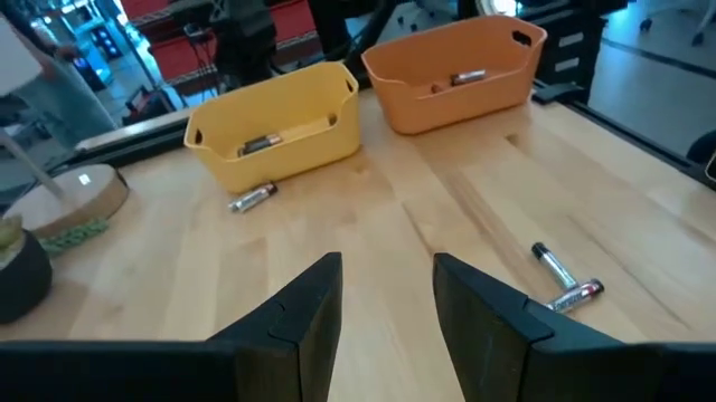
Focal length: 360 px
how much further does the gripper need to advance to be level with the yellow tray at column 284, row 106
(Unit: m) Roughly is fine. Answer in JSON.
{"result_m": 0.43}
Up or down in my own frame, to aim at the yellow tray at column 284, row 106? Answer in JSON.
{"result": "up"}
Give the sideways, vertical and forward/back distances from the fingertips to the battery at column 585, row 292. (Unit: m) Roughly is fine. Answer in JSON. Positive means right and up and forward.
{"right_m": 0.14, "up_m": -0.08, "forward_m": 0.11}
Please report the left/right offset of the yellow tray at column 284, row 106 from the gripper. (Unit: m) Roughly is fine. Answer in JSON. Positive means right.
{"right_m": -0.12}
